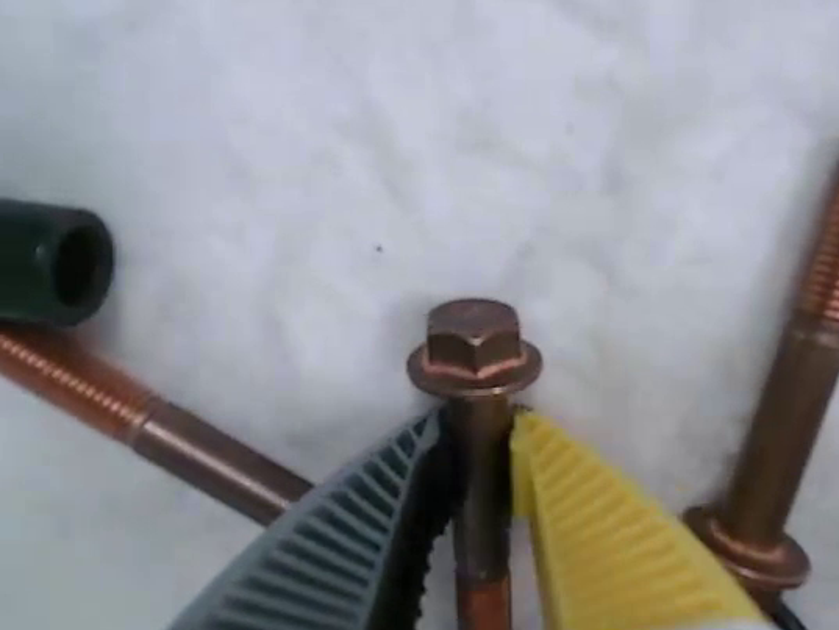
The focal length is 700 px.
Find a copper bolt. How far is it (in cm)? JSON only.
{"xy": [472, 355], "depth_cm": 11.0}
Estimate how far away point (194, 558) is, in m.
0.147
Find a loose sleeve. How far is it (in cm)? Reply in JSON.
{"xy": [47, 261], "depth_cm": 11.6}
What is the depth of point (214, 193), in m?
0.127
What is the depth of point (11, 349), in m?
0.128
